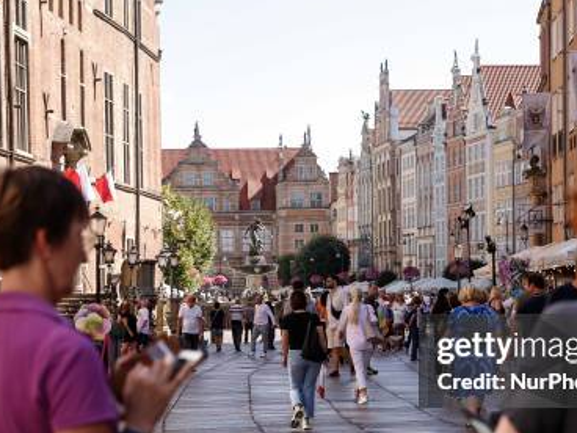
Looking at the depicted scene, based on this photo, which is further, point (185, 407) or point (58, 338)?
point (185, 407)

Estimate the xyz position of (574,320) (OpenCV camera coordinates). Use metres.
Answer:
(0.56, 0.20, 3.06)

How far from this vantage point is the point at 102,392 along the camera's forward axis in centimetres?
312

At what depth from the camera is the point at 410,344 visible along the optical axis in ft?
146

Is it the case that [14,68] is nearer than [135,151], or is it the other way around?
[14,68]

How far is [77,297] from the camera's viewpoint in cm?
4508

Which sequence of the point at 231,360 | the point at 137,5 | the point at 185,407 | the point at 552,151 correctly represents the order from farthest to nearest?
1. the point at 137,5
2. the point at 552,151
3. the point at 231,360
4. the point at 185,407

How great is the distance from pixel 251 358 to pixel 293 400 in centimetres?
2355

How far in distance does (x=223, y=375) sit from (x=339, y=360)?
8.77 feet

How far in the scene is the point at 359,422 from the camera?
18.6 m

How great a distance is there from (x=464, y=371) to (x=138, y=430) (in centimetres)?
1560

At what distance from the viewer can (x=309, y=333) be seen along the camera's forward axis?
17.6m

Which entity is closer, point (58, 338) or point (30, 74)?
point (58, 338)

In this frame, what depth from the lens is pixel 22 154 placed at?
141 ft

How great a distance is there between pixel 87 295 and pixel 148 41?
21.9m

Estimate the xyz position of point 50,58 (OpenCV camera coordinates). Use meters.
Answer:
(-7.29, -4.83, 48.51)

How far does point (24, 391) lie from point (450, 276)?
51.5m

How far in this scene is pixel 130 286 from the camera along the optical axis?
55290mm

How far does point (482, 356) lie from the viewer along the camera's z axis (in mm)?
18114

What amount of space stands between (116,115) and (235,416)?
40.9 metres

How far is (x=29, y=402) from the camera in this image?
3.12m

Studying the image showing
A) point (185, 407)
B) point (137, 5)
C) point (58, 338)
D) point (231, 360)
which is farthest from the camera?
point (137, 5)

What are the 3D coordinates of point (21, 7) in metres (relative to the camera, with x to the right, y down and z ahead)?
(-7.51, -5.88, 44.51)
